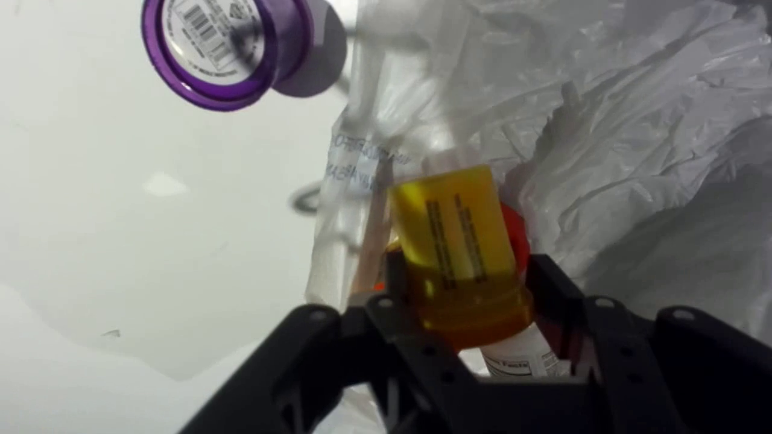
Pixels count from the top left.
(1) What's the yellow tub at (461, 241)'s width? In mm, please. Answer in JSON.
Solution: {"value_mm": 37}
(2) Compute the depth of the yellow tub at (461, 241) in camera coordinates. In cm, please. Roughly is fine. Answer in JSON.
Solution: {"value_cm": 15}
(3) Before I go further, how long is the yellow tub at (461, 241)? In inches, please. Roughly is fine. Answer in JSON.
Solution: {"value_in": 2}
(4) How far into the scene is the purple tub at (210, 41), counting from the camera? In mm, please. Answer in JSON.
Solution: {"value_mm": 149}
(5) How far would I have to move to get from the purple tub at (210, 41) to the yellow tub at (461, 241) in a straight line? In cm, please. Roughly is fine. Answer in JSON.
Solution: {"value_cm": 11}
